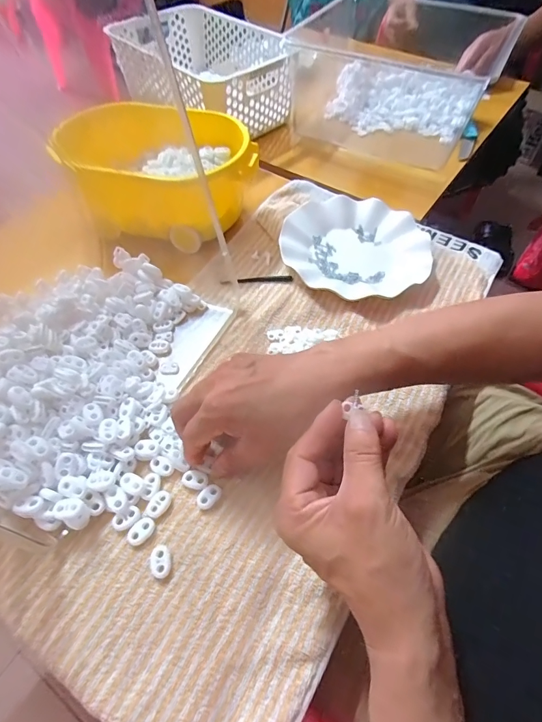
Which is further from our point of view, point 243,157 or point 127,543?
point 243,157

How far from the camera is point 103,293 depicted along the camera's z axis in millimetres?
409

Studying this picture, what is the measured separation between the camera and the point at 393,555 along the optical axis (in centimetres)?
19.5

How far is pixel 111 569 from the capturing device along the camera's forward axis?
11.58 inches

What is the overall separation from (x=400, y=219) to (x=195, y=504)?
434mm

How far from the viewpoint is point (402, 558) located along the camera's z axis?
195 mm

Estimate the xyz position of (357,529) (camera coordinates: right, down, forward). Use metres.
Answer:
(0.046, 0.089, 0.200)

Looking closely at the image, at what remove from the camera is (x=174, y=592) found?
28.5cm

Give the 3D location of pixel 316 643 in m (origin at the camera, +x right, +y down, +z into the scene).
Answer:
(0.032, 0.198, 0.266)

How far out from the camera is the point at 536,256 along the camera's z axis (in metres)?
1.14

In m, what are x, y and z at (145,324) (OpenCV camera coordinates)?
(-0.135, -0.039, 0.412)

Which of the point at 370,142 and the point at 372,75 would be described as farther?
the point at 372,75

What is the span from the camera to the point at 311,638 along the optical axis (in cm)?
26.8

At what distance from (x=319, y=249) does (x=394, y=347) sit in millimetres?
247

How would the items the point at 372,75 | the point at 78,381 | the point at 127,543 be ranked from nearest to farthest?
the point at 127,543
the point at 78,381
the point at 372,75

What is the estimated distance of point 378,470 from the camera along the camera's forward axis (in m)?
0.22

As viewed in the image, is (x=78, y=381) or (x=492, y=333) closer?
(x=492, y=333)

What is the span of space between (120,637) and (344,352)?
262 millimetres

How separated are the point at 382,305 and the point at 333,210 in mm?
186

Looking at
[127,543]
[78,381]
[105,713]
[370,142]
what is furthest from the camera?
[370,142]

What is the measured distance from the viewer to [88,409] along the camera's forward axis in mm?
335

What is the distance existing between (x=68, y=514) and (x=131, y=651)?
4.19 inches

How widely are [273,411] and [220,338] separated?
0.17 meters
